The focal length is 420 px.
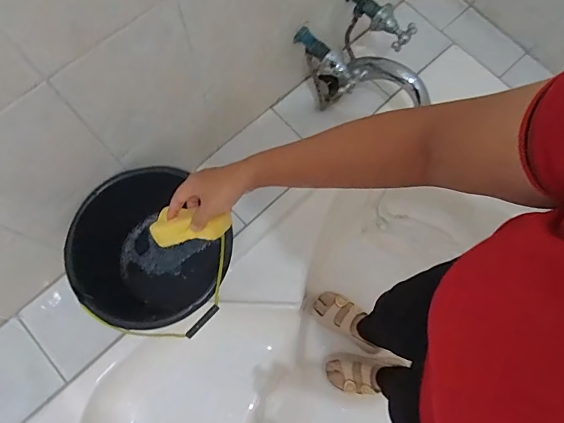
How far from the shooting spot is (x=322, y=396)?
3.910 feet

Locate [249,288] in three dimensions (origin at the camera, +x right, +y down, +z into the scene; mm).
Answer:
(-77, 181, 981)

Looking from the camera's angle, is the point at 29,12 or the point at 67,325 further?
the point at 67,325

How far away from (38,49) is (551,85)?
19.70 inches

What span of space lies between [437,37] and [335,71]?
0.465 meters

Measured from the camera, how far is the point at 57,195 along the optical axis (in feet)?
2.278

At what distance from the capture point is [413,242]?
1375mm

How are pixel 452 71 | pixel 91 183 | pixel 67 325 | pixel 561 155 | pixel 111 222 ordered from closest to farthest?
pixel 561 155 → pixel 91 183 → pixel 67 325 → pixel 111 222 → pixel 452 71

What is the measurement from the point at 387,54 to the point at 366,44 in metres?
0.065

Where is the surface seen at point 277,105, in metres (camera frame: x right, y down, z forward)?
(-0.011, -0.267, 1.046)

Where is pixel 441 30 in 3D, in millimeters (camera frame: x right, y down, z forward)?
(443, -503, 1153)

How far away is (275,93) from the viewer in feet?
3.383

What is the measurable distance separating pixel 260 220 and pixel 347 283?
0.530m

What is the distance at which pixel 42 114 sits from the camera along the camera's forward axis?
0.554 m

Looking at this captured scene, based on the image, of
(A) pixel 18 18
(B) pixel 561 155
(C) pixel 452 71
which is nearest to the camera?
(B) pixel 561 155

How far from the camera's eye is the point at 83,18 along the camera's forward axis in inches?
18.69

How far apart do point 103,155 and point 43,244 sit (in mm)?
225

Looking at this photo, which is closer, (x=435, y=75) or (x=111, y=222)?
(x=111, y=222)

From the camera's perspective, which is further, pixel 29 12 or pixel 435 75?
pixel 435 75

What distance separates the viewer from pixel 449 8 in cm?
116.0

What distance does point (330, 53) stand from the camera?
843 millimetres

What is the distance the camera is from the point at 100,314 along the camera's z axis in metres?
0.705

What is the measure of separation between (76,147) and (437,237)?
1.111 metres
